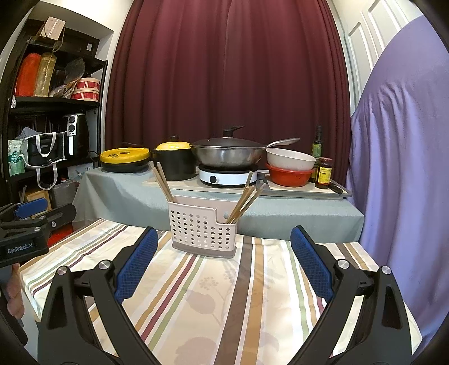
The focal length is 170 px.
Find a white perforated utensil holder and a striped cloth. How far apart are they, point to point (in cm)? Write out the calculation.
White perforated utensil holder: pixel (200, 231), depth ≈ 43.5 cm
Striped cloth: pixel (250, 308), depth ≈ 26.8 cm
Offset in the image plane ≈ 16.5 cm
Depth offset = 43.5 − 26.8 = 16.7 cm
Total distance = √(offset in the image plane² + depth offset²) = √(16.5² + 16.7²) = 23.5 cm
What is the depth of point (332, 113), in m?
0.761
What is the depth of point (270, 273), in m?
0.372
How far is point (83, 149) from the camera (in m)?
0.852
